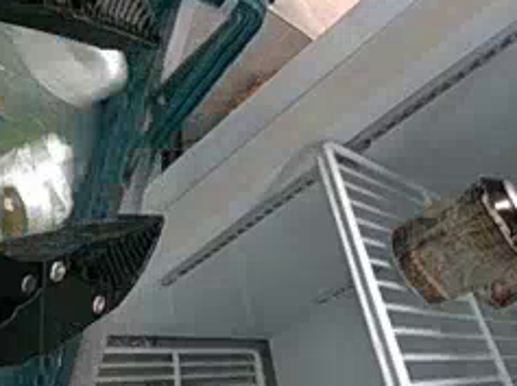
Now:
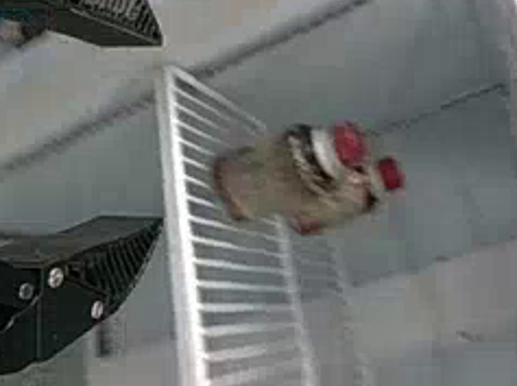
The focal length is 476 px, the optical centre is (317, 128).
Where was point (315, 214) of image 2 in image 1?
[509, 281]
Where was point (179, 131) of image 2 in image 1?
[353, 211]
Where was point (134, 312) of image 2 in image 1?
out of view
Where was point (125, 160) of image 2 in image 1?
[287, 249]
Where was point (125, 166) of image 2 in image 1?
[287, 256]
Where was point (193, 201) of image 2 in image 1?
[383, 287]
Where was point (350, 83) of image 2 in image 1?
[515, 126]
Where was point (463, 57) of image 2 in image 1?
out of view
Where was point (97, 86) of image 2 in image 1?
[257, 177]
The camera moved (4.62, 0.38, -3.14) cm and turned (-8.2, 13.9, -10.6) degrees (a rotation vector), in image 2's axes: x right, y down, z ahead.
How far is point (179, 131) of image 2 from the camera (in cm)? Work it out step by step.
In image 1: (353, 211)
Lens distortion: small
With the camera's turn undone = (353, 211) rotated by (8.2, -13.9, 10.6) degrees = (228, 137)
Disparity in x = 228 − 179 = 49 px
Pixels from centre = 228 − 317 = -89 px
Depth = (focal length × move right − pixels from centre × move ahead) ÷ disparity = (476 × 4.62 − (-89) × (-3.14)) ÷ 49 = (2199.12 − 279.46) ÷ 49 = 1919.66 ÷ 49 = 39.2 cm
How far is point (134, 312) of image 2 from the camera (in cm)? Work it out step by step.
In image 1: out of view, so can't triangulate
Depth ≈ 76.9 cm
